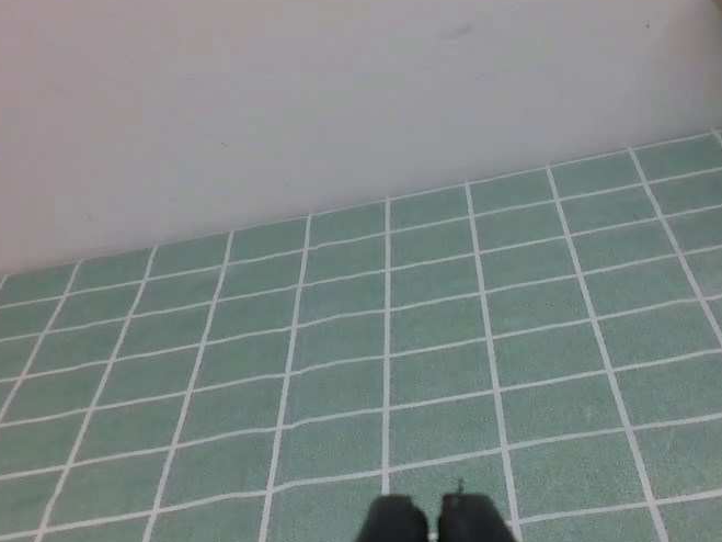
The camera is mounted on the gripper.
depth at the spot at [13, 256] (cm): 62.4
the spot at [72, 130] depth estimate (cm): 58.3
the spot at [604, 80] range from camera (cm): 56.4
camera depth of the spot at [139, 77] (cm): 56.7
